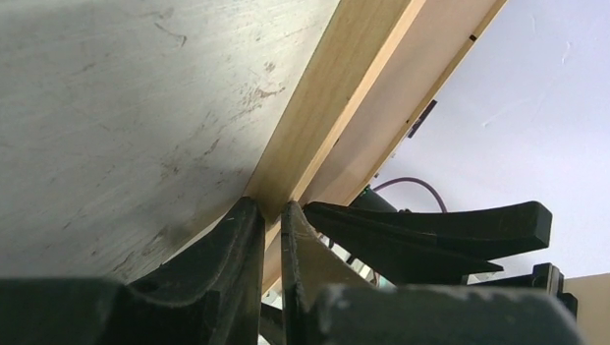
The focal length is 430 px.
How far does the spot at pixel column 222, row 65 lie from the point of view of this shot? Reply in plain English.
The camera is separated from the spot at pixel column 222, row 65 by 7.5 centimetres.

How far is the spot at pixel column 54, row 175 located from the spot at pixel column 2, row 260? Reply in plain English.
The distance of the spot at pixel column 54, row 175 from the spot at pixel column 2, row 260 is about 1.7 centimetres.

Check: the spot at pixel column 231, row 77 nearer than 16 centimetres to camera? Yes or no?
Yes.

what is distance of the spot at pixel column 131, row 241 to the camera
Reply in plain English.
The z-distance from the camera to the spot at pixel column 131, row 241 is 9.5 centimetres.

